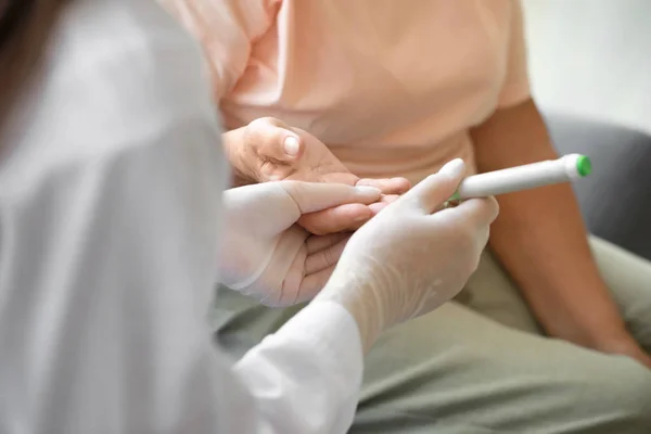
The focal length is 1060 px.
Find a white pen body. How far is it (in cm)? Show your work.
Location: (520, 178)
Endpoints: (458, 190), (575, 166)
Apparent span = √((575 − 458)² + (190 − 166)²) = 119 px
Real span ≈ 8.2 cm
Depth = focal length × real span / apparent span = 1060 × 8.2 / 119 = 73.0 cm
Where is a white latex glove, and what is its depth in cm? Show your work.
Location: (410, 255)
Endpoints: (349, 311), (493, 199)
Apparent span = √((493 − 349)² + (311 − 199)²) = 182 px
Real span ≈ 12.7 cm
Depth = focal length × real span / apparent span = 1060 × 12.7 / 182 = 74.0 cm
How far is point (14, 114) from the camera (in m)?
0.527
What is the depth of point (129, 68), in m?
0.526
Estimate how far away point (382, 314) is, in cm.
70.7
